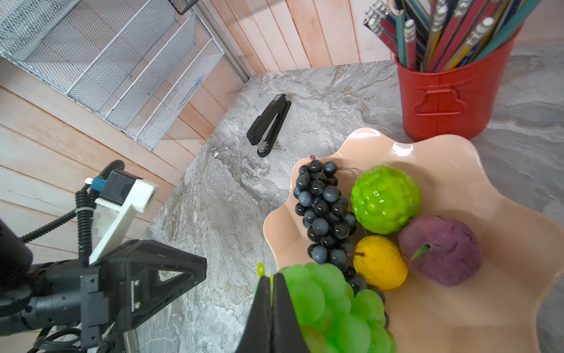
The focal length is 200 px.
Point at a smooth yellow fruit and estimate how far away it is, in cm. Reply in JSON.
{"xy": [382, 267], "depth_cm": 19.2}
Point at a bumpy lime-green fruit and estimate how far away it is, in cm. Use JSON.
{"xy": [386, 191], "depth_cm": 19.7}
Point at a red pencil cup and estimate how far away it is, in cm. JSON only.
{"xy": [447, 101], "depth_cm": 20.6}
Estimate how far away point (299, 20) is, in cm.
45.5
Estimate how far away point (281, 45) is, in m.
0.55
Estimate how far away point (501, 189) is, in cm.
21.1
